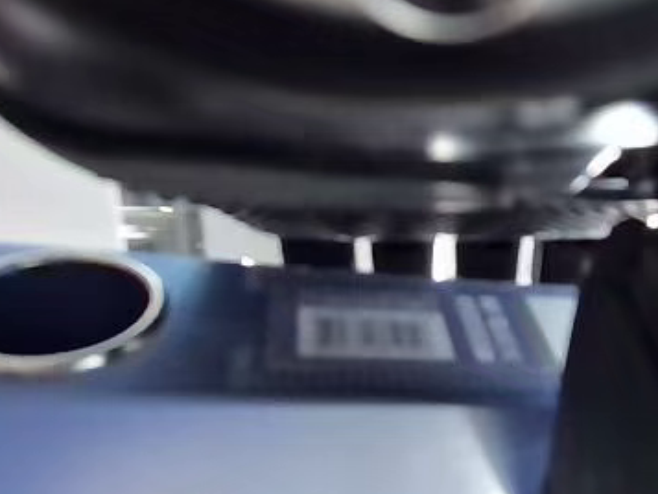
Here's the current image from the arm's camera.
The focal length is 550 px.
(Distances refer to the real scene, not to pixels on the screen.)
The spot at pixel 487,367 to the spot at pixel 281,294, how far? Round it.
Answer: 3 cm
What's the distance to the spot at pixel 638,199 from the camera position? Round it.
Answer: 6 cm
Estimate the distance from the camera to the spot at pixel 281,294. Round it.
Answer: 8 cm
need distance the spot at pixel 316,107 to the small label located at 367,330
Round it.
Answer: 3 cm
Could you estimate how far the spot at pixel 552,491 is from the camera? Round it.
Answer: 7 cm
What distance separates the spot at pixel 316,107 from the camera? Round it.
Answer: 5 cm
